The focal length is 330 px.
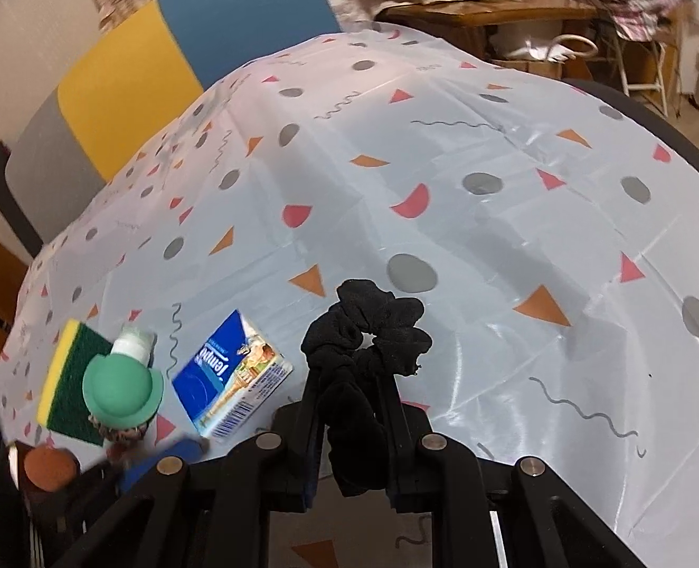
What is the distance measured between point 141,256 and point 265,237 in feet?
0.66

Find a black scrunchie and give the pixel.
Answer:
(367, 342)

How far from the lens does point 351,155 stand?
0.898 ft

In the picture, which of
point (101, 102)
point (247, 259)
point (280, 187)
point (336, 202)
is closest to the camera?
point (336, 202)

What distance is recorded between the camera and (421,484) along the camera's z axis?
2.50 inches

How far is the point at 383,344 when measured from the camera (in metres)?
0.10

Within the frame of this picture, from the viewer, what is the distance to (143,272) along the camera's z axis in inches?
12.70

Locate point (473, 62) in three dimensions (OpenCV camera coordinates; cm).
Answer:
(18.5, -33.5, 38.0)

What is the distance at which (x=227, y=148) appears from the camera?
1.264ft

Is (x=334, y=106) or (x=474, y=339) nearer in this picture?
(x=474, y=339)

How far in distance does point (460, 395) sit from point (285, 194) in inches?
8.81

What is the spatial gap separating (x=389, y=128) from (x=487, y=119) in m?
0.10

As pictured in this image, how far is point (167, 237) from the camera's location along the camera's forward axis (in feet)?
1.13

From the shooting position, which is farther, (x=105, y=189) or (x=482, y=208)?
(x=105, y=189)

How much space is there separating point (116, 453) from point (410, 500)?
0.28 m

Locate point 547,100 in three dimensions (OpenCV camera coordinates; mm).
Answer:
(219, -206, 268)

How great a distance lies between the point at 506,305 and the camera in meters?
0.17

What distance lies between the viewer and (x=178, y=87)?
620 millimetres
